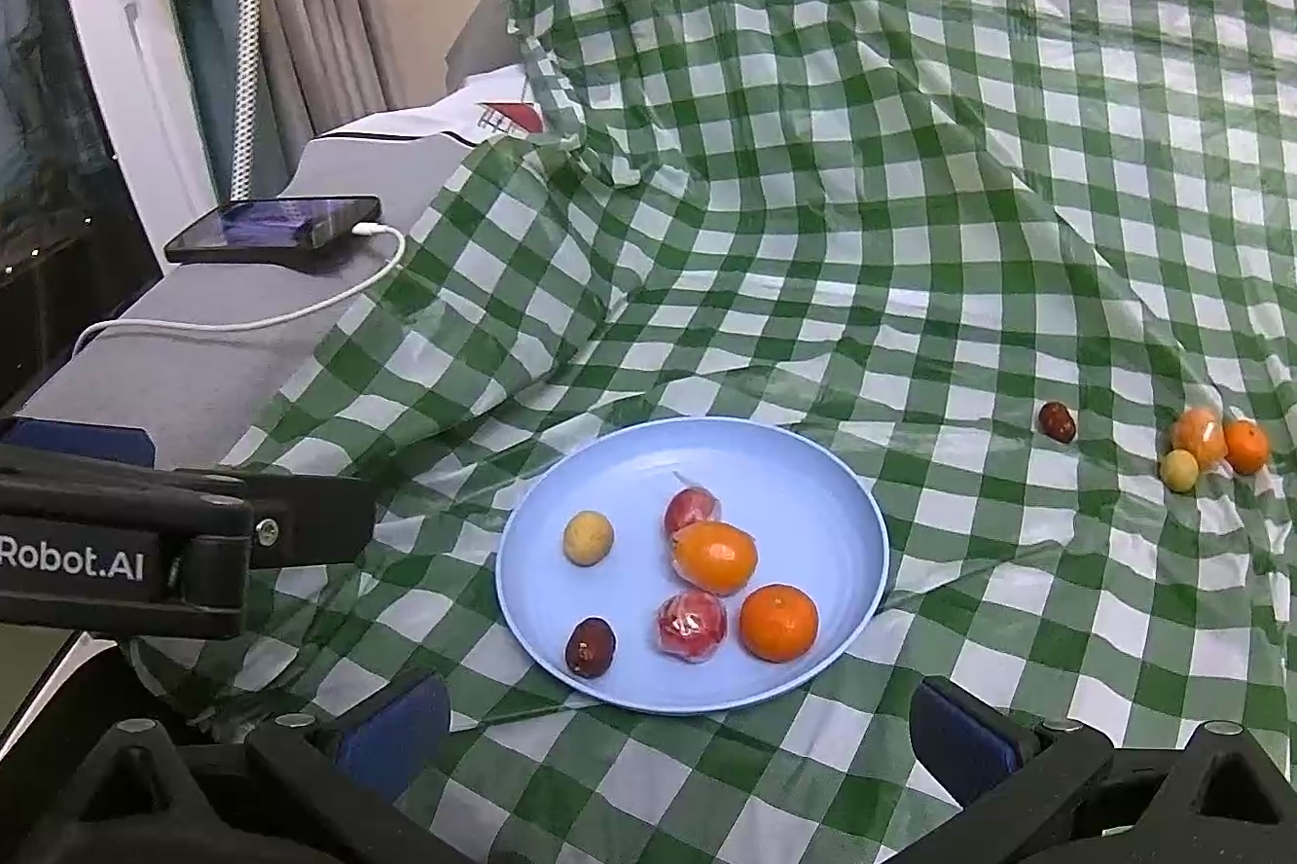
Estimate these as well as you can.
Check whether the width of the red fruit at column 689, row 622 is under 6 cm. yep
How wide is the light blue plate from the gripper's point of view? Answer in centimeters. approx. 19.5 cm
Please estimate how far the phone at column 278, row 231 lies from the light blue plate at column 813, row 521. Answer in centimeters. approx. 37.5 cm
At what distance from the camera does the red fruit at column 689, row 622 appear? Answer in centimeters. approx. 32.2 cm
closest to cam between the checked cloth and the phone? the phone
